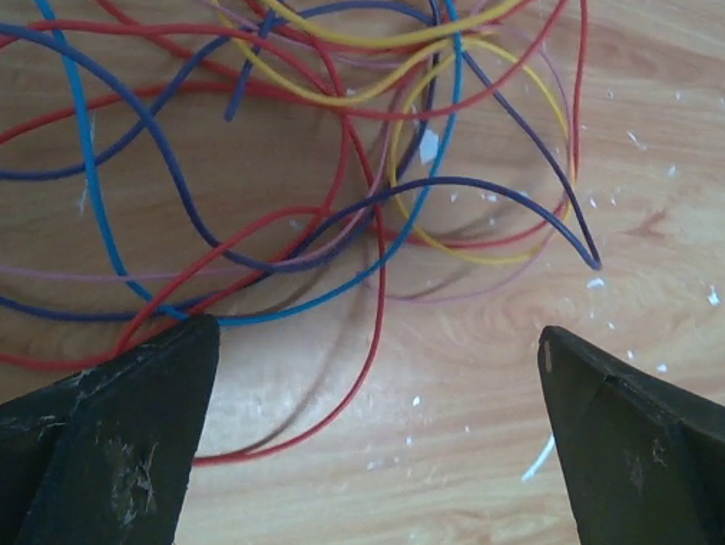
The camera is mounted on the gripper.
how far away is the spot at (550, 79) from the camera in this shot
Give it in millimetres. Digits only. 187
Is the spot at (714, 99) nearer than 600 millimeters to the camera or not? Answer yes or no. Yes.
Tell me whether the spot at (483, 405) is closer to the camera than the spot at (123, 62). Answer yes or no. No.
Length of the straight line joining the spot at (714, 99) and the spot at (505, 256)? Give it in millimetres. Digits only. 123
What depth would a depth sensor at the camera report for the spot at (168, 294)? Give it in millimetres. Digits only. 146
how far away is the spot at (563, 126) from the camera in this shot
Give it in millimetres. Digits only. 194
